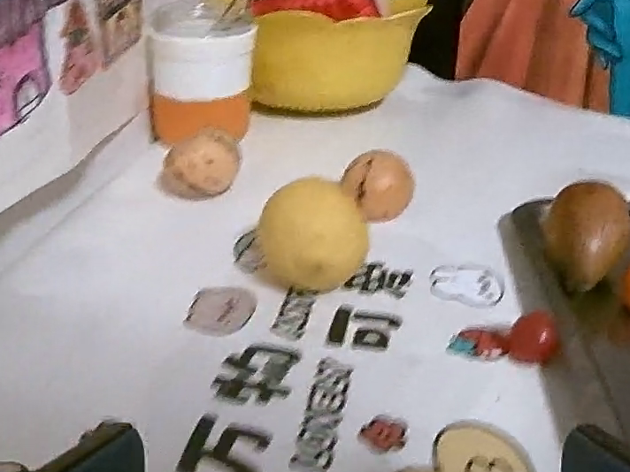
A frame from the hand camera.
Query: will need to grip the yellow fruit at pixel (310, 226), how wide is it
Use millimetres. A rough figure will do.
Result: The yellow fruit at pixel (310, 226): about 54 mm.
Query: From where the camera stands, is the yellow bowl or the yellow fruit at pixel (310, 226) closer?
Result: The yellow fruit is the nearer one.
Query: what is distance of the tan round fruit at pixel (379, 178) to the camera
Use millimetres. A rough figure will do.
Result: The depth is 400 mm.
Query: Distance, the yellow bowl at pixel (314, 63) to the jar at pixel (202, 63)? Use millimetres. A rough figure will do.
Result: Looks like 106 mm.
